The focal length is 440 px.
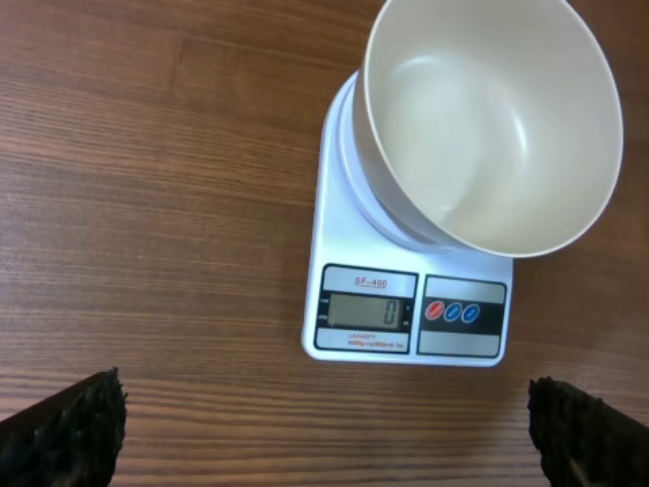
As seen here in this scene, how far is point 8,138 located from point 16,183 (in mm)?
27

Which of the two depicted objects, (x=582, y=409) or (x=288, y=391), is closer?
(x=582, y=409)

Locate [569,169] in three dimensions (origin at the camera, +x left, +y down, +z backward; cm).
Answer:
(-15.8, -4.7, -27.5)

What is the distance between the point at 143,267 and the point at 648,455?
10.29 inches

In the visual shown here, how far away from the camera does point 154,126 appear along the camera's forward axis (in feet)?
0.927

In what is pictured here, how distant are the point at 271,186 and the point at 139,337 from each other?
4.94 inches

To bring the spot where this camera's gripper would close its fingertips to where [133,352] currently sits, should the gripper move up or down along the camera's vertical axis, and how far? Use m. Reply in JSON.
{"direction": "down", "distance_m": 0.031}

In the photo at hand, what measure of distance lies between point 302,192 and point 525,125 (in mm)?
162

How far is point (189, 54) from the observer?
0.294m

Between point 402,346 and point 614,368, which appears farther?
point 614,368

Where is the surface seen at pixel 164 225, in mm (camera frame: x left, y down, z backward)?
(100, -11, -277)

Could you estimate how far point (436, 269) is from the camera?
0.300m

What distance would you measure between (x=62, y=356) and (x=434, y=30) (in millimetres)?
295

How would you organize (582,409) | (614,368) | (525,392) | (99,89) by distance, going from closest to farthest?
(582,409) < (99,89) < (525,392) < (614,368)

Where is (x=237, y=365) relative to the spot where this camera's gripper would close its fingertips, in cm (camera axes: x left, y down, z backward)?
(5.7, 4.3, -18.3)

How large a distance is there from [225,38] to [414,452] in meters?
0.316

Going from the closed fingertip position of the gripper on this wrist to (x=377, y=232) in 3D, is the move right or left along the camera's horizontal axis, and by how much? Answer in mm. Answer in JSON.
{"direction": "right", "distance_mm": 33}

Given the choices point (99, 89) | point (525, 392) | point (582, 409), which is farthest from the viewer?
point (525, 392)

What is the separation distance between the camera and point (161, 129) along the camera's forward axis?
0.283 metres

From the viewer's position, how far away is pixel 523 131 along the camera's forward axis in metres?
0.300

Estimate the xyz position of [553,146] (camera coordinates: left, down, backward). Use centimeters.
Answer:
(-15.4, -6.5, -28.8)

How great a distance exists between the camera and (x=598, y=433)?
0.075 m

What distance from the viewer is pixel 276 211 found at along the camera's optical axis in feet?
0.976

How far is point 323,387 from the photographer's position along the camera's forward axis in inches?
11.49

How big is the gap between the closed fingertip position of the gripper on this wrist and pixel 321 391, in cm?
20.6

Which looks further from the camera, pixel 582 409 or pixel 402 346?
pixel 402 346

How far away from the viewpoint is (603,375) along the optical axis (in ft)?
1.173
